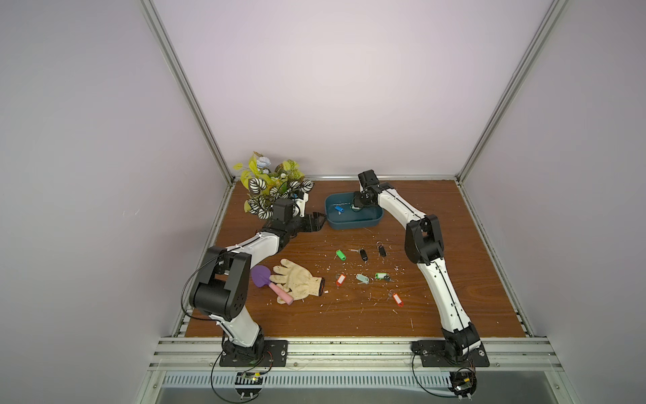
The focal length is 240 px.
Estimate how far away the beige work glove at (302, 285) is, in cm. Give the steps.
Edge pixels: (280, 274), (324, 296)
Physical size ≈ 18.1 cm
Size in pixels = sqrt((324 - 280)^2 + (296 - 274)^2) = 49 px
Distance = focal length * physical size / size in pixels = 240 * 18.1 / 49 = 88.7 cm
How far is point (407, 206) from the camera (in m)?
0.75
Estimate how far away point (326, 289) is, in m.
0.89
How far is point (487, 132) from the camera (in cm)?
103.3
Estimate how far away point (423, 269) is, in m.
0.70
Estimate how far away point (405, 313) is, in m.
0.83
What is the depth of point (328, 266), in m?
0.94
